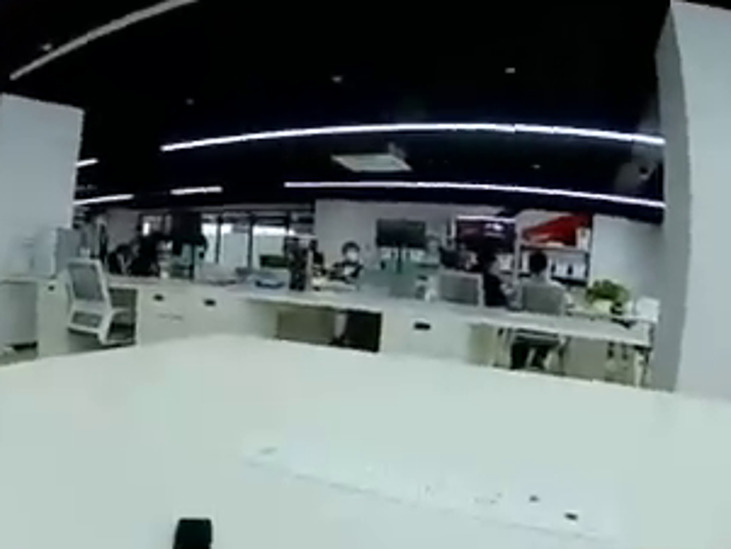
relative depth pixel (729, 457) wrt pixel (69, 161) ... -392 centimetres.
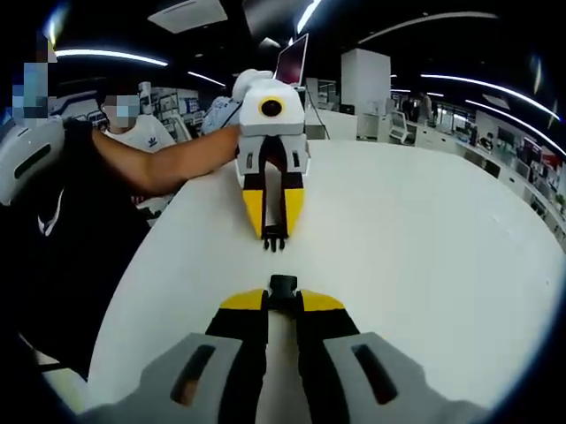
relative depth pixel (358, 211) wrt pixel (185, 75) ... -393 centimetres.
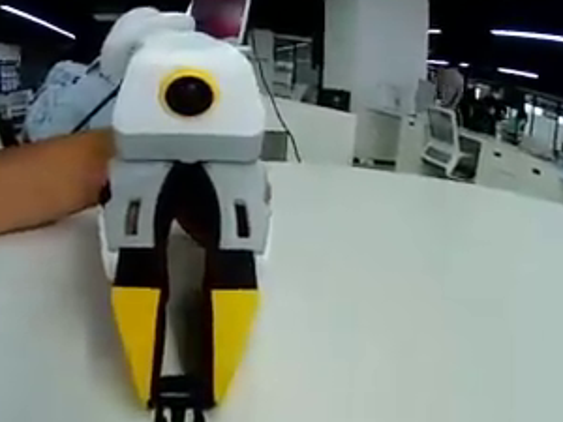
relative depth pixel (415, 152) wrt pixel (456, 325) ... 331 centimetres.
